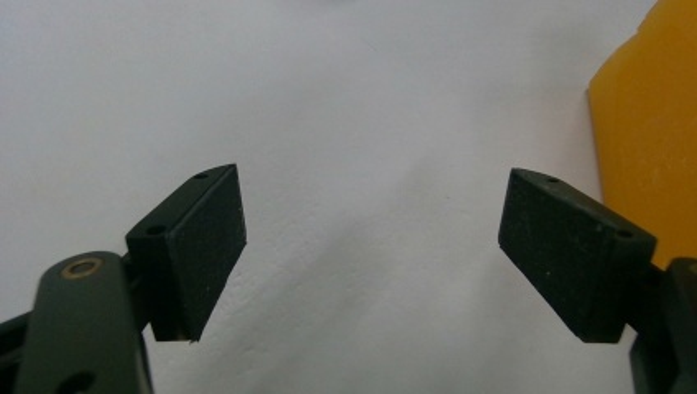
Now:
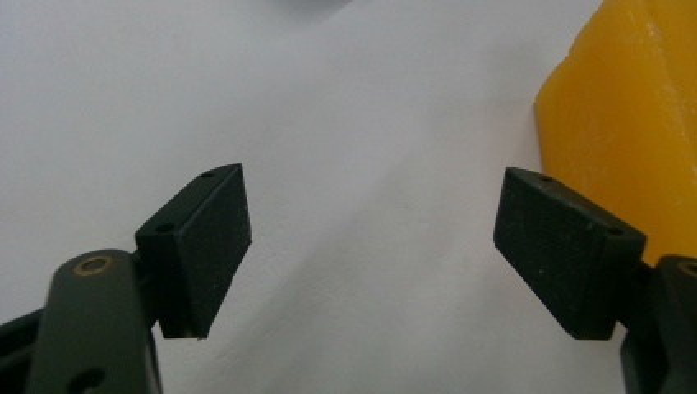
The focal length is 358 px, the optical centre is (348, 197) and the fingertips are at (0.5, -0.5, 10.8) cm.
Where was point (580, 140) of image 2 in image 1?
[650, 126]
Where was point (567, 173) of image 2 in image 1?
[632, 164]
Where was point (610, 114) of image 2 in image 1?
[696, 94]
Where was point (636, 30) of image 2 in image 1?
out of view
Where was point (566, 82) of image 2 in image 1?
[632, 63]
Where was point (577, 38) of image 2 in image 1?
[650, 13]
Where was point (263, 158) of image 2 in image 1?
[281, 150]
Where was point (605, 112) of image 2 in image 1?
[688, 93]
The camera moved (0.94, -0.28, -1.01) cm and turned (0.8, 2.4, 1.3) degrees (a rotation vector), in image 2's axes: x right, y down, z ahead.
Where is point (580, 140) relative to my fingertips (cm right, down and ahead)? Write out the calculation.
Match in image 1: (650, 126)
Lens distortion: small
Without the rotation = (650, 126) rotated by (-0.8, -2.4, -1.3) degrees = (623, 127)
Shift in x = 623 - 580 = 43 px
Pixels from centre = 623 - 348 = 275 px
Depth = (focal length · move right - pixels from centre · move ahead) / shift = (358 · 0.94 - 275 · (-1.01)) / 43 = (336.52 - (-277.75)) / 43 = 614.27 / 43 = 14.3 cm
Right of the camera = (x - centre x) · depth / focal length = (580 - 348) · 14.3 / 358 = 9.3 cm
Down from the camera = (y - centre y) · depth / focal length = (140 - 197) · 14.3 / 358 = -2.3 cm
From the fingertips = (right, down, depth) - fingertips = (9.3, -2.3, 14.3) - (0.5, -0.5, 10.8) = (8.8, -1.8, 3.5) cm
Between the fingers? no
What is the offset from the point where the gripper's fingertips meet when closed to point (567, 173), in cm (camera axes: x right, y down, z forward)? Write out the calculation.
Match in image 1: (632, 164)
Lens distortion: small
Without the rotation = (632, 164) rotated by (-0.8, -2.4, -1.3) degrees = (607, 164)
Shift in x = 607 - 567 = 40 px
Pixels from centre = 607 - 348 = 259 px
Depth = (focal length · move right - pixels from centre · move ahead) / shift = (358 · 0.94 - 259 · (-1.01)) / 40 = (336.52 - (-261.59)) / 40 = 598.11 / 40 = 15.0 cm
Right of the camera = (x - centre x) · depth / focal length = (567 - 348) · 15.0 / 358 = 9.2 cm
Down from the camera = (y - centre y) · depth / focal length = (173 - 197) · 15.0 / 358 = -1.0 cm
From the fingertips = (right, down, depth) - fingertips = (9.2, -1.0, 15.0) - (0.5, -0.5, 10.8) = (8.7, -0.5, 4.2) cm
Between the fingers? no
